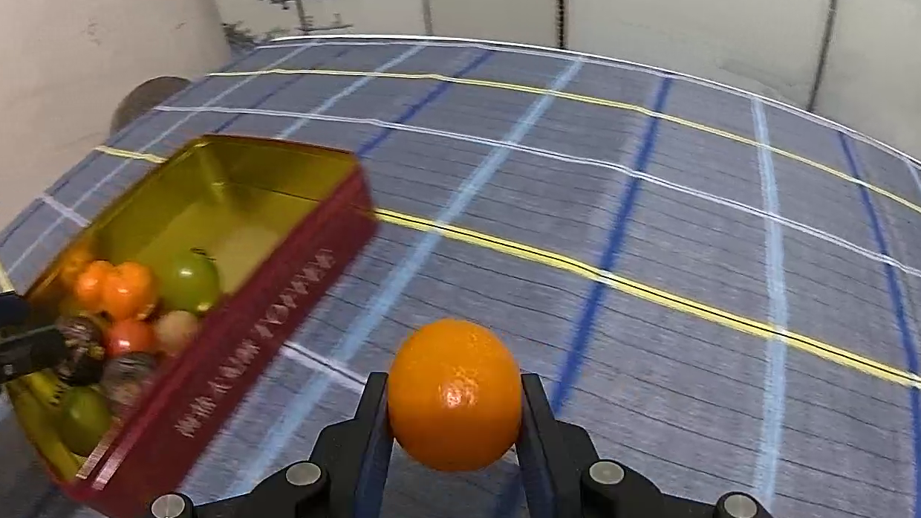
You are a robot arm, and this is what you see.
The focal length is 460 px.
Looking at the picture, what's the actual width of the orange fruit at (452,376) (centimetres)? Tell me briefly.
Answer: The orange fruit at (452,376): about 3.1cm.
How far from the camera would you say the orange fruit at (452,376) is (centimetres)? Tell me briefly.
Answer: Depth: 9.8cm.
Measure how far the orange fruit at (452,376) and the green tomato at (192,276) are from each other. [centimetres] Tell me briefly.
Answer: About 19.3cm.
